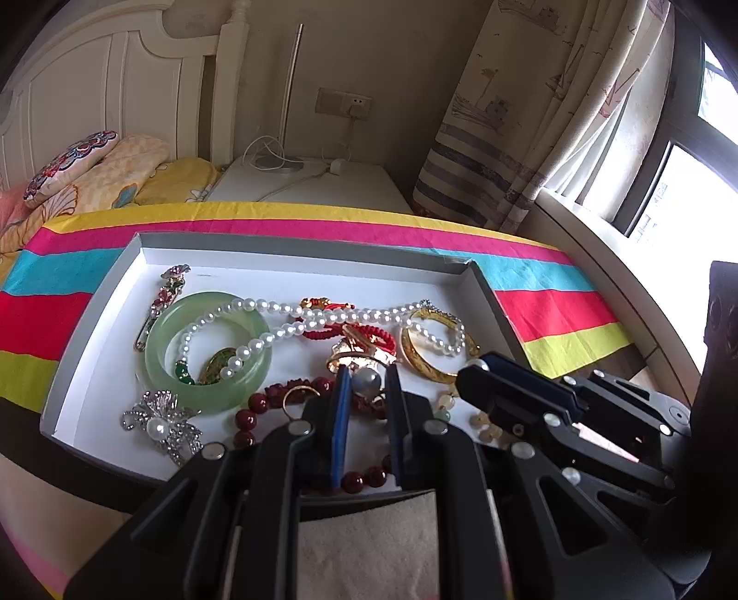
**Question:** Work out how much farther pixel <439, 117> lies from the camera than pixel <172, 176> does. I need it in meters.
**Answer:** 0.220 m.

**Question:** Tell me the distance from the viewpoint to pixel <578, 156>. I need it in meters.
**Answer:** 0.429 m.

**Question:** Of pixel <264, 213> and pixel <515, 100>, which sits deeper in the scene?
**Answer:** Pixel <515, 100>.

**Question:** Estimate depth: pixel <228, 385>. I need it in meters.
**Answer:** 0.124 m.

**Question:** Tell me the distance from the camera to pixel <211, 307>. I need it in meters.
**Answer:** 0.156 m.

